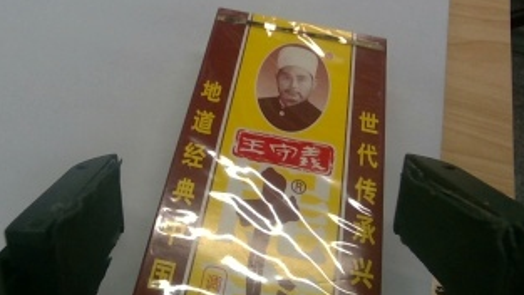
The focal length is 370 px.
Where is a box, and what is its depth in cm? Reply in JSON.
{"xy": [258, 284], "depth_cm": 8.7}
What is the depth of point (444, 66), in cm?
15.3
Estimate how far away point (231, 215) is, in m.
0.094
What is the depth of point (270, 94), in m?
0.111
